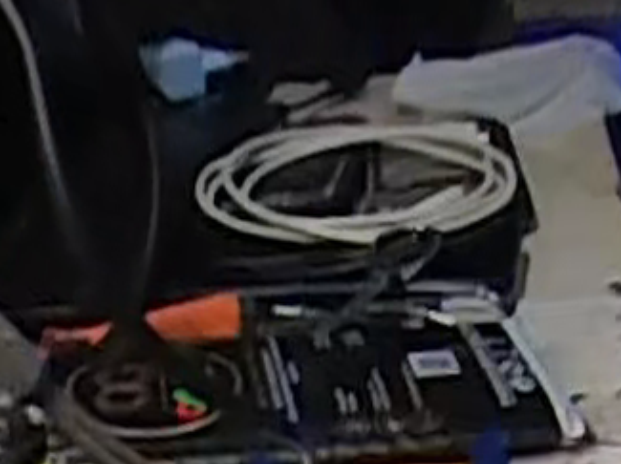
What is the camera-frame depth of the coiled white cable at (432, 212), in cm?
68.5
